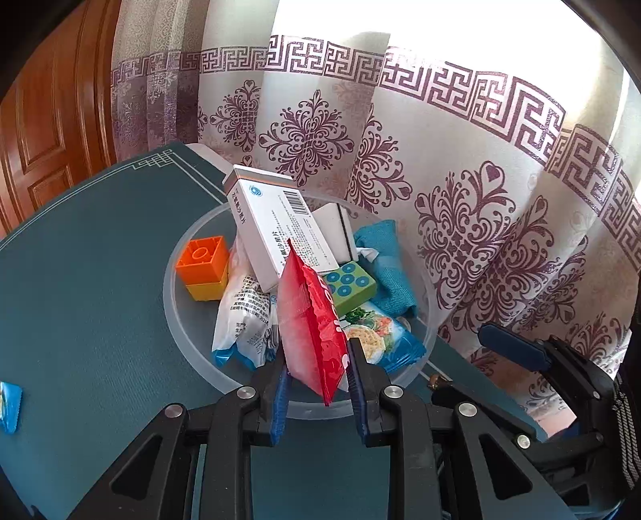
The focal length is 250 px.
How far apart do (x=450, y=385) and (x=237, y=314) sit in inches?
4.53

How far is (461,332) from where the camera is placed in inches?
8.18

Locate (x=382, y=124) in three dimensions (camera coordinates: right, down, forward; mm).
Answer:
(57, -151, 197)

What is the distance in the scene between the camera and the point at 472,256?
0.169 meters

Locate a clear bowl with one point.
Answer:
[188,352]

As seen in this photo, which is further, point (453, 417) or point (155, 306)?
point (155, 306)

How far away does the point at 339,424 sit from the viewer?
150 millimetres

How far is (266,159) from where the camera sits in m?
0.290

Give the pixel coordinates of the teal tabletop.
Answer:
[88,304]

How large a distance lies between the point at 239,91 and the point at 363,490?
0.542 m

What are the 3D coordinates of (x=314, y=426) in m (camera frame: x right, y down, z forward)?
(-0.006, 0.098, 0.146)

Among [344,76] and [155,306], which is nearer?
[155,306]

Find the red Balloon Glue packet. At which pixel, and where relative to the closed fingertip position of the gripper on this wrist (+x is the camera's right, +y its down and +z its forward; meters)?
[311,320], offset (-0.004, -0.020, -0.039)

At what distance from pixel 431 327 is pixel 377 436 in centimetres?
13.2

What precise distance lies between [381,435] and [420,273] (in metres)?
0.182

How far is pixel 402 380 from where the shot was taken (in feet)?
0.471

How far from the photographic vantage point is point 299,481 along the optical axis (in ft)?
0.389

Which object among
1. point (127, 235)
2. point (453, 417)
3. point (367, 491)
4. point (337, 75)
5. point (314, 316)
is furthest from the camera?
point (337, 75)

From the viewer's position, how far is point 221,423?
0.061 meters

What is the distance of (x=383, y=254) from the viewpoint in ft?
0.700
